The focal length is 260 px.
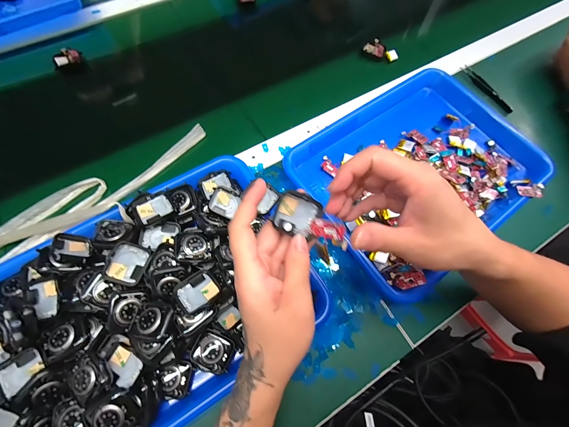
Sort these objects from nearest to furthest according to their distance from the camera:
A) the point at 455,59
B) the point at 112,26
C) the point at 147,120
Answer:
the point at 112,26, the point at 147,120, the point at 455,59

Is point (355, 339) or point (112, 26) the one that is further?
point (112, 26)

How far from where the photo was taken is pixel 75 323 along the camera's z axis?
267 mm

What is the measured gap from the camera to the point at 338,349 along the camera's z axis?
30.3 centimetres

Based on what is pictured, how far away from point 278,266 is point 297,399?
167mm

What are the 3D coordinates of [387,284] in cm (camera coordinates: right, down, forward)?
(12.1, 8.4, 30.5)

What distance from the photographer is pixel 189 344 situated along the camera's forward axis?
283mm

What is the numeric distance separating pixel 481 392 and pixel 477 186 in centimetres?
26.8

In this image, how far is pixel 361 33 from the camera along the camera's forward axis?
3.529ft

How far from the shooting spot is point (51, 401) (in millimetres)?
251

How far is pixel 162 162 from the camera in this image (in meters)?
0.38

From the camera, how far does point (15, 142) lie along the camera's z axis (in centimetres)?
132.7

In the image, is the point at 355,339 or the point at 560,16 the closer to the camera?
the point at 355,339

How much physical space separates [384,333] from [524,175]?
32.5cm

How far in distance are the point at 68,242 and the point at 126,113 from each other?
810 mm

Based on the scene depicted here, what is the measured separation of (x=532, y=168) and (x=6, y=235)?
72.8 centimetres

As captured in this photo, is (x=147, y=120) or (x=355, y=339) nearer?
(x=355, y=339)

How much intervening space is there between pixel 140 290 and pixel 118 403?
101mm

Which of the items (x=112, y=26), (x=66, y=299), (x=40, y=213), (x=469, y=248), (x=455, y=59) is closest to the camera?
(x=469, y=248)

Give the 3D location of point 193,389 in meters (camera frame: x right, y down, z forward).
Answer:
(-0.097, 0.189, 0.276)

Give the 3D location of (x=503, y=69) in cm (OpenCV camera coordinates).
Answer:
(41.9, -27.5, 49.5)

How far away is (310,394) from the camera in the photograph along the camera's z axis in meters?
0.29

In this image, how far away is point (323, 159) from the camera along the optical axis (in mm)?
386
